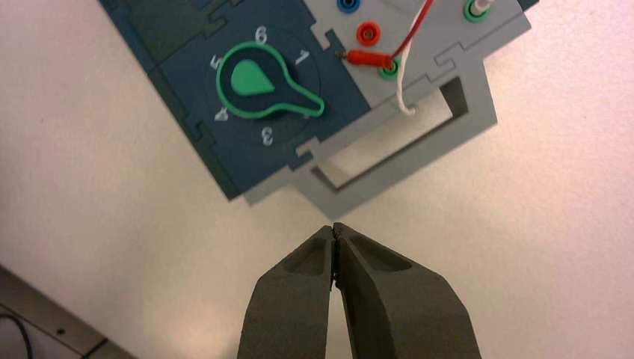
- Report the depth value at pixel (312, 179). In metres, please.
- 0.201 metres.
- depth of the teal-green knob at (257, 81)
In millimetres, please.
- 175 millimetres.
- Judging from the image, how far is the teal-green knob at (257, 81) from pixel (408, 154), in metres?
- 0.098 metres.
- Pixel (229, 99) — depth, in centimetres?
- 18.0 centimetres.
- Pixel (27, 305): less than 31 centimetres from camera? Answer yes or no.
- No.
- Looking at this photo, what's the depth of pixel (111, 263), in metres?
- 0.325 metres.
